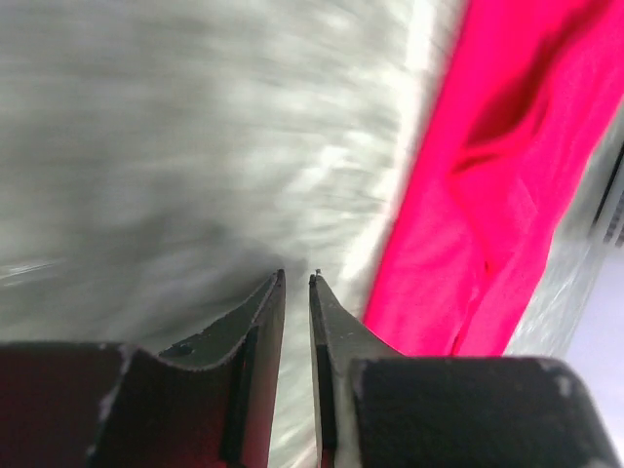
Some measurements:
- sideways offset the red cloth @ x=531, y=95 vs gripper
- right by 13.2 cm
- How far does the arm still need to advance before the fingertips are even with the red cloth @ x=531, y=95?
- 12.2 cm
